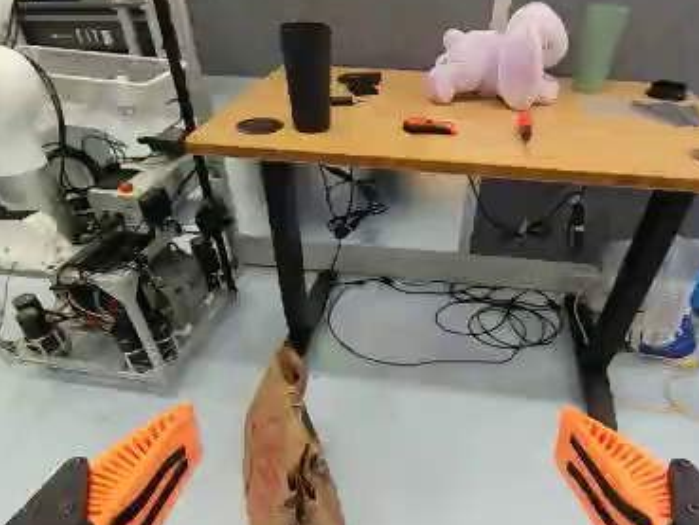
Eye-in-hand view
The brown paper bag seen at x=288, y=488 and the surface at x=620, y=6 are 123.1 cm apart.
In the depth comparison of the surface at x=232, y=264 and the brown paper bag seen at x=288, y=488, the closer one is the brown paper bag seen at x=288, y=488.
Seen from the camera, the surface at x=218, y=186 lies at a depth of 145.1 cm.
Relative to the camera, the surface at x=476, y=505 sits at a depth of 95.4 cm.
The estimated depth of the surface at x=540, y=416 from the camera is 115.6 cm.
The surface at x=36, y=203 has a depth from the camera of 103.4 cm.
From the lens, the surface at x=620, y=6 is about 104.5 cm away.
